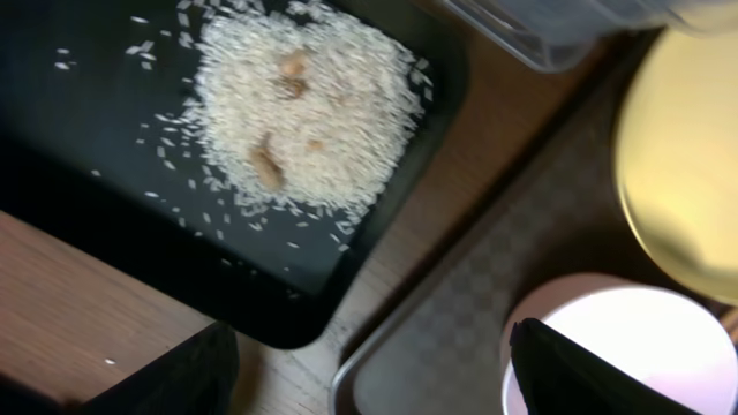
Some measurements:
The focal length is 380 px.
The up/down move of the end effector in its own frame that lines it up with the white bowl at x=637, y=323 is 0.076m down.
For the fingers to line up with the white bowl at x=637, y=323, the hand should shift 0.148m right.
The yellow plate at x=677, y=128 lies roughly 0.220m from the fingertips.
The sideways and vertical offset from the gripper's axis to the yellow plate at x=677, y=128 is 0.171m right and 0.021m up.
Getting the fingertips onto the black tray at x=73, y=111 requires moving 0.178m left, 0.027m up and 0.153m forward.
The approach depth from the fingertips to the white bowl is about 0.086m.
